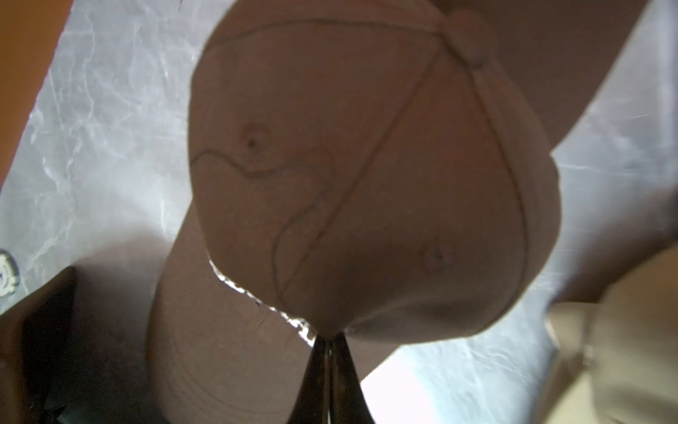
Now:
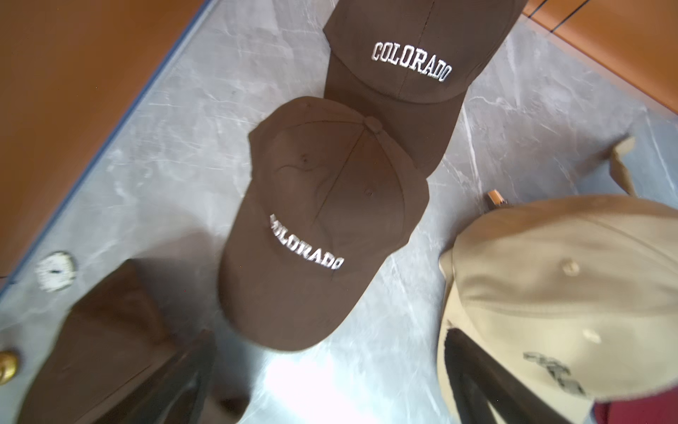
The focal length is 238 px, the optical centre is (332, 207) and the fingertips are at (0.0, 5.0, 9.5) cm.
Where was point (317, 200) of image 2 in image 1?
[280, 265]
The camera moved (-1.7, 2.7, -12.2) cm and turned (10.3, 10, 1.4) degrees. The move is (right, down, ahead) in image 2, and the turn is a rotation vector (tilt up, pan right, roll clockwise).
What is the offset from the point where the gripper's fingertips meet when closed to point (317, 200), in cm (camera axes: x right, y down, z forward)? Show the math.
Same point in image 1: (280, 265)
Lens distortion: small
Corrected for the turn = (280, 265) rotated by (-10.3, -10, -1.4) degrees = (231, 320)
Shift in y = 320 - 200 = 120 px
Pixels from centre = 320 - 207 = 113 px
Depth = (focal length * move down - pixels from centre * move ahead) / shift = (238 * 2.7 - 113 * (-12.2)) / 120 = (642.6 - (-1378.6)) / 120 = 2021.2 / 120 = 16.8 cm
Right of the camera = (x - centre x) * depth / focal length = (317 - 332) * 16.8 / 238 = -1.1 cm
Down from the camera = (y - centre y) * depth / focal length = (200 - 207) * 16.8 / 238 = -0.5 cm
From the fingertips = (right, down, depth) - fingertips = (-1.1, -0.5, 16.8) - (0.0, 5.0, 9.5) = (-1.1, -5.5, 7.3) cm
Between the fingers? no
